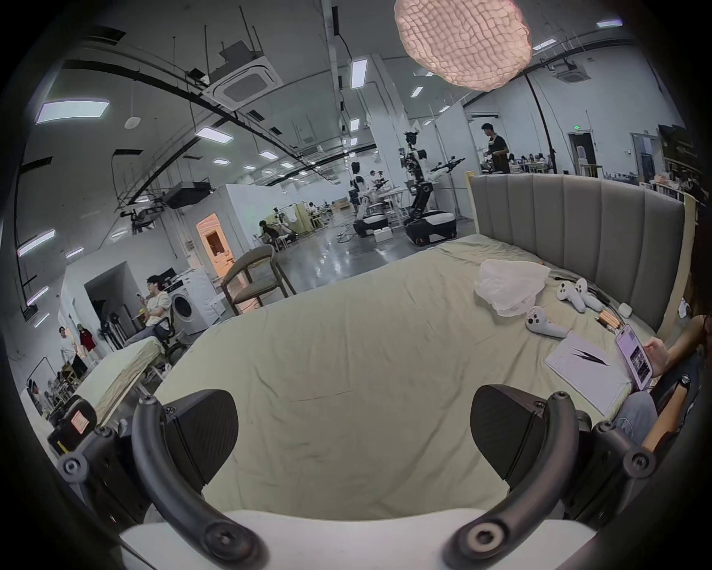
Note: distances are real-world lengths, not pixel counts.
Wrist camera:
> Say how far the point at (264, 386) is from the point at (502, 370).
approx 676 mm
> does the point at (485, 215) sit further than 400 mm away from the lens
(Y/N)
Y
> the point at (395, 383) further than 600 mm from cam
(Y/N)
N
